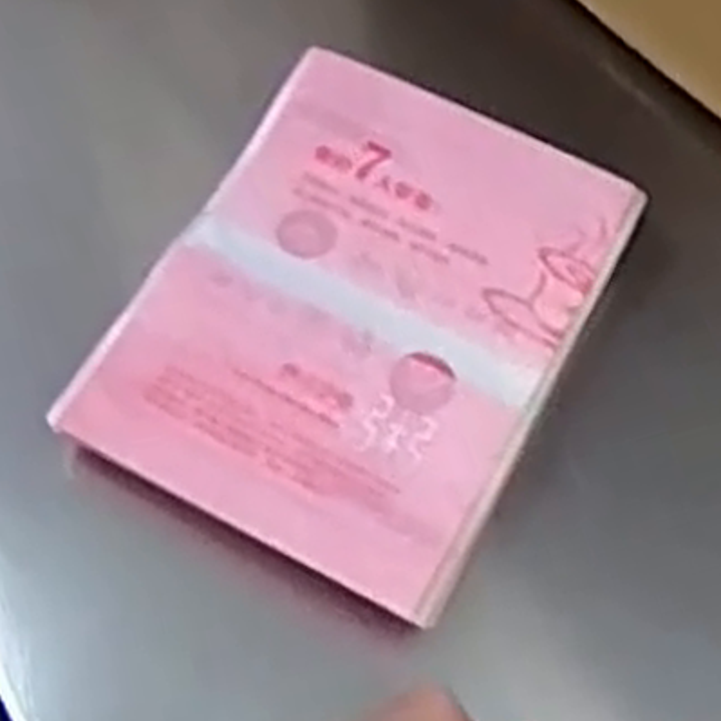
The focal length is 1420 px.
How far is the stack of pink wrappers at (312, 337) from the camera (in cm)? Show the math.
Edge pixels: (468, 107), (238, 532)
Real size ≈ 15.3 cm
Size in the image = sqrt((468 - 238)^2 + (532 - 107)^2) = 483 px
Depth = focal length * real size / size in the image = 1420 * 15.3 / 483 = 45.0 cm
